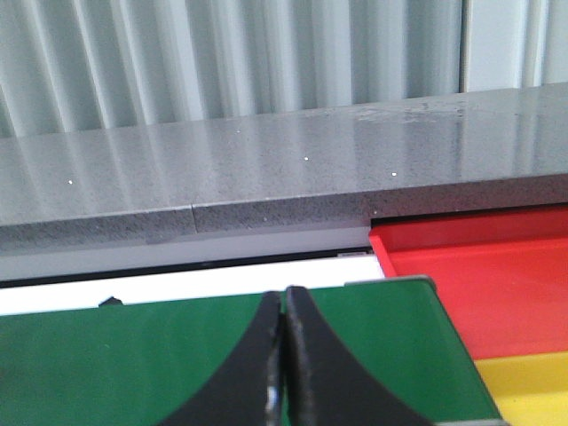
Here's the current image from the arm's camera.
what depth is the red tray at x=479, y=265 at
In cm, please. 51.1 cm, roughly.
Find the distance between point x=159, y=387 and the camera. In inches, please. Estimated at 11.9 in.
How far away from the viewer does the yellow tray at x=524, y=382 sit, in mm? About 337 mm from the camera.
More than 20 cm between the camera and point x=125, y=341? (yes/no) yes
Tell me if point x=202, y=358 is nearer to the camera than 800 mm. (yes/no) yes
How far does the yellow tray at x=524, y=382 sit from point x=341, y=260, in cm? Roughly 26.0 cm in a straight line.
